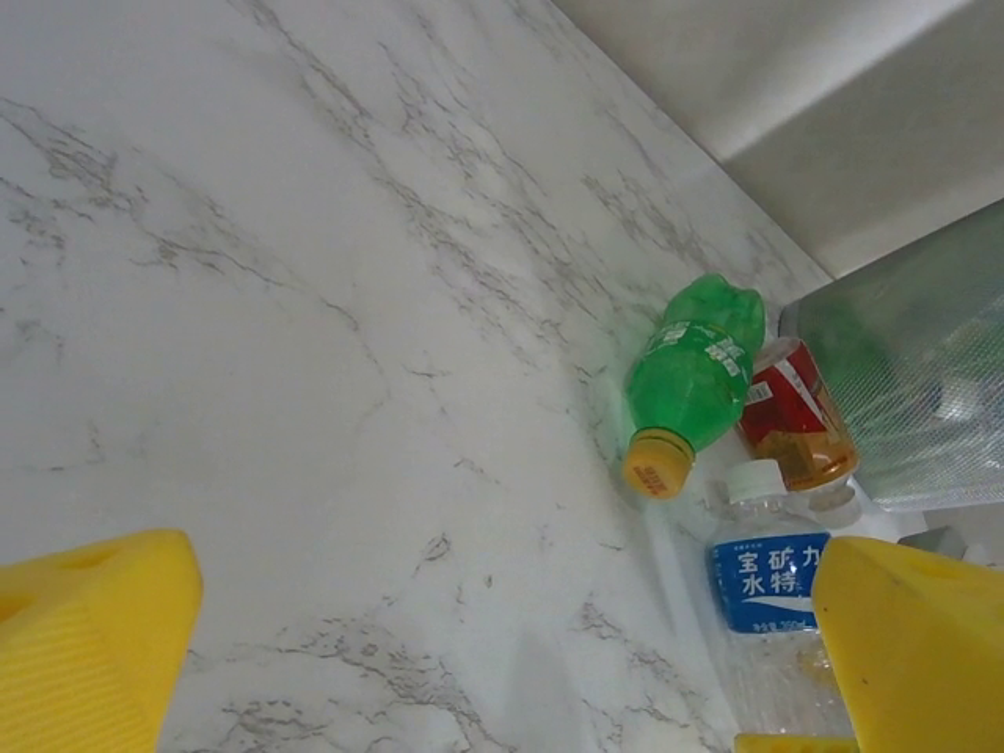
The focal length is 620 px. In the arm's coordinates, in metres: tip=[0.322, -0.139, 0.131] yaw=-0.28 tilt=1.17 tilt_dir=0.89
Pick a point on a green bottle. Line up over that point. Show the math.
Green bottle: at (691, 369)
Going straight down, the gripper lands at: (220, 624)
Offset right in the image: about 0.188 m
Offset up in the image: about 0.135 m
Image right, in the arm's axes = (cos(yaw), sin(yaw)) = (cos(-0.28), sin(-0.28)) = (0.961, -0.276)
Image up, in the arm's axes = (-sin(yaw), cos(yaw)) = (0.276, 0.961)
Move = offset right * image right + offset up * image up = 0.188 * (0.961, -0.276) + 0.135 * (0.276, 0.961) = (0.218, 0.078) m
Goal = tip + move = (0.322, -0.139) + (0.218, 0.078) = (0.540, -0.061) m
Distance to move = sqrt(0.218^2 + 0.078^2) = 0.232 m
Lined up before moving (within 0.02 m)? 0.232 >= 0.02, so no
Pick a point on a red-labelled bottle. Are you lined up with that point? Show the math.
Red-labelled bottle: at (797, 416)
Going straight down, the gripper lands at: (220, 624)
Offset right in the image: about 0.316 m
Offset up in the image: about 0.150 m
Image right, in the arm's axes = (cos(yaw), sin(yaw)) = (cos(-0.28), sin(-0.28)) = (0.961, -0.276)
Image up, in the arm's axes = (-sin(yaw), cos(yaw)) = (0.276, 0.961)
Move = offset right * image right + offset up * image up = 0.316 * (0.961, -0.276) + 0.150 * (0.276, 0.961) = (0.345, 0.057) m
Goal = tip + move = (0.322, -0.139) + (0.345, 0.057) = (0.667, -0.082) m
Distance to move = sqrt(0.345^2 + 0.057^2) = 0.350 m
Lined up (within 0.02 m)? 0.350 >= 0.02, so no
